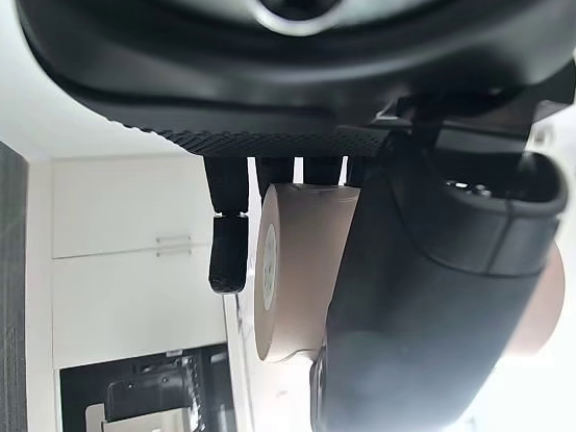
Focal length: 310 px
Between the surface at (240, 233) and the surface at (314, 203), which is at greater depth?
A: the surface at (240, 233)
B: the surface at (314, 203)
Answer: A
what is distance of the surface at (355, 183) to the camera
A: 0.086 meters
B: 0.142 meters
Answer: B
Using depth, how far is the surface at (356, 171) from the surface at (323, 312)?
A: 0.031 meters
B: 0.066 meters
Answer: B
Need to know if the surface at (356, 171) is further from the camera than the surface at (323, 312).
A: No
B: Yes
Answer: B
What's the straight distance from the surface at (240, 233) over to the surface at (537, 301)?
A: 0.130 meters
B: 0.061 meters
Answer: A
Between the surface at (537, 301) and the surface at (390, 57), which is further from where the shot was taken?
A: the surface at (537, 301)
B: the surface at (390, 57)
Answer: A
